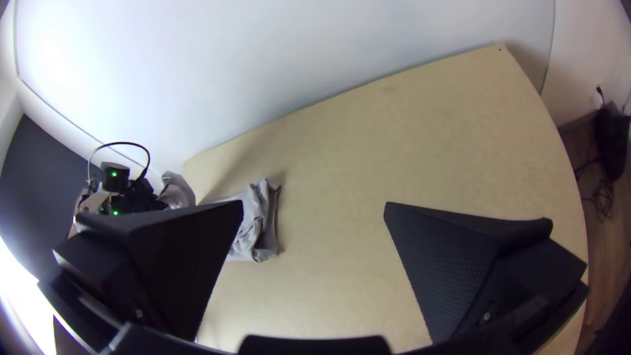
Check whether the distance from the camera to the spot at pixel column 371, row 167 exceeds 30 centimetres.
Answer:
yes
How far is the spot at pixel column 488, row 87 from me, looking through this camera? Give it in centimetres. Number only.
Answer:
33.0
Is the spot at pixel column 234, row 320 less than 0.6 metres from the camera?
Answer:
yes
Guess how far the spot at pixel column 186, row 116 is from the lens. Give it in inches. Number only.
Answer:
26.1
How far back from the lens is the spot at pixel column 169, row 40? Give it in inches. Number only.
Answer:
16.4
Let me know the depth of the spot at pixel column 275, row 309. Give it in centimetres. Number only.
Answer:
36.8
